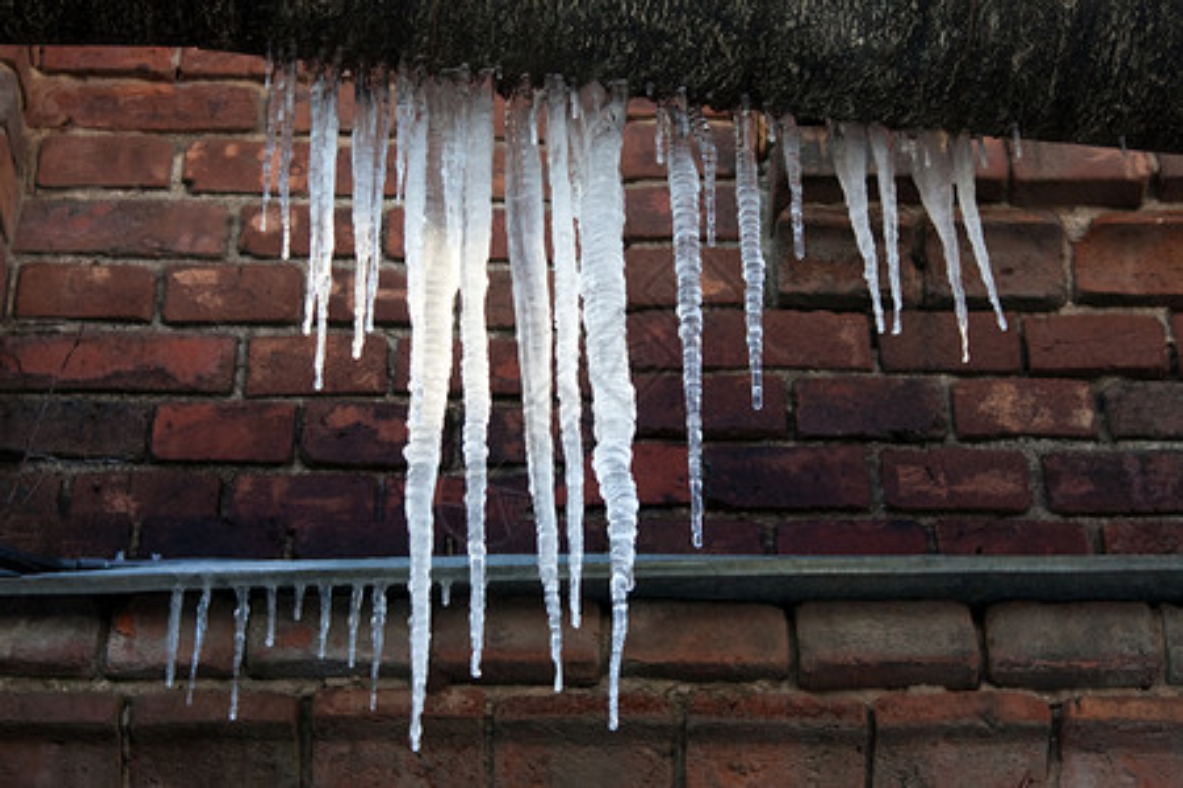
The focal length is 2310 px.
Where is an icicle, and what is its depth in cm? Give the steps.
Position in the image: (605, 342)
Edges: (595, 85), (616, 726)
Apparent span = √((616 - 595)² + (726 - 85)²) = 641 px
Physical span ≈ 46.1 cm
Depth = focal length × physical span / apparent span = 2310 × 46.1 / 641 = 166.1 cm
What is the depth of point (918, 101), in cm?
148.4
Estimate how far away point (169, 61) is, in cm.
233.2
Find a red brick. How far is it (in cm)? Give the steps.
Position in the image: (145, 106)
Edges: (30, 103), (258, 109)
Apparent span = √((258 - 30)² + (109 - 103)²) = 228 px
Physical span ≈ 22.9 cm
Depth = focal length × physical span / apparent span = 2310 × 22.9 / 228 = 232.0 cm
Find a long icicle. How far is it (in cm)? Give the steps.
Position in the image: (569, 329)
Edges: (558, 77), (579, 623)
Apparent span = √((579 - 558)² + (623 - 77)²) = 546 px
Physical span ≈ 39.5 cm
Depth = focal length × physical span / apparent span = 2310 × 39.5 / 546 = 167.1 cm
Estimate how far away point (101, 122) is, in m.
2.30
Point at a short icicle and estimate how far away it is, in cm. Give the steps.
Position in the image: (532, 334)
Edges: (516, 93), (558, 686)
Apparent span = √((558 - 516)² + (686 - 93)²) = 594 px
Physical span ≈ 43.6 cm
Depth = focal length × physical span / apparent span = 2310 × 43.6 / 594 = 169.6 cm
